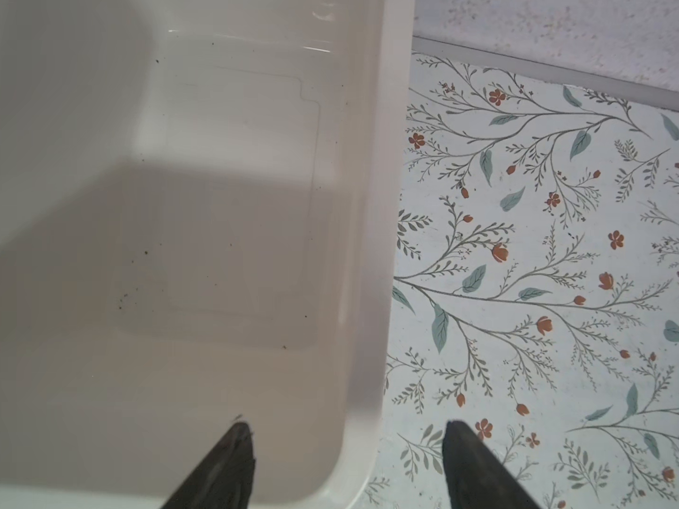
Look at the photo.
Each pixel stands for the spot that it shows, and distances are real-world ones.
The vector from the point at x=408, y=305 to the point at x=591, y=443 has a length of 20.3 cm.
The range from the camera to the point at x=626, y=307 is 29.0 cm.
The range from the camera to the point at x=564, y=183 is 30.4 cm.
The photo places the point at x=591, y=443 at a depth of 27.5 cm.
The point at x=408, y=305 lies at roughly 28.9 cm from the camera.
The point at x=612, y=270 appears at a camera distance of 29.4 cm.
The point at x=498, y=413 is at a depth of 27.8 cm.
